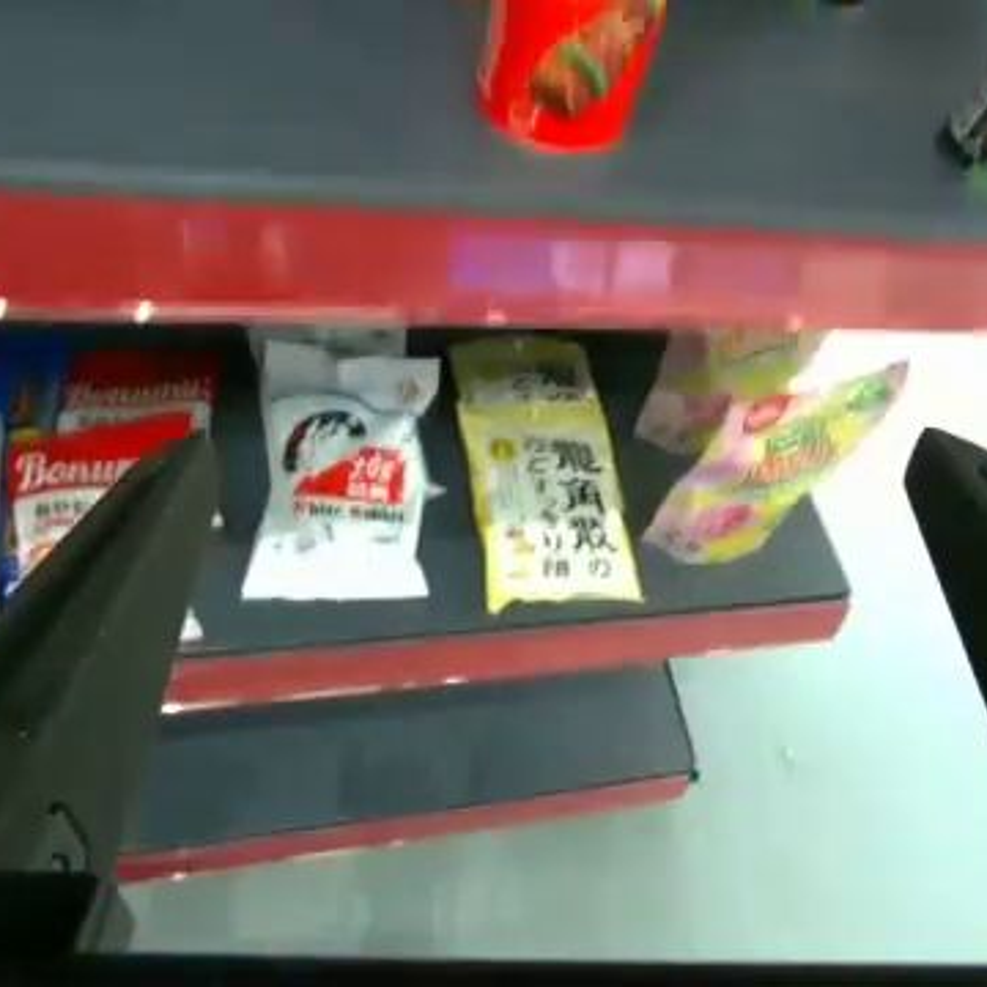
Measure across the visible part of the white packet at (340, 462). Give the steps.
Physical size ≈ 19.6 cm
Endpoints: (334, 598), (346, 360)
Apparent size = √((346 − 334)² + (598 − 360)²) = 238 px
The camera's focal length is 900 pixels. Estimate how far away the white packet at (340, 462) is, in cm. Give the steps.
Distance from the camera = focal length × physical size ÷ apparent size = 900 × 19.6 ÷ 238 = 74.1 cm
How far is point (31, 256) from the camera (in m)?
0.300
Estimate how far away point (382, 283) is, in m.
0.334
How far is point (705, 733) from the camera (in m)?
1.303
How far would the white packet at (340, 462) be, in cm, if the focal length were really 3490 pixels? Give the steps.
Distance from the camera = focal length × physical size ÷ apparent size = 3490 × 19.6 ÷ 238 = 287.4 cm
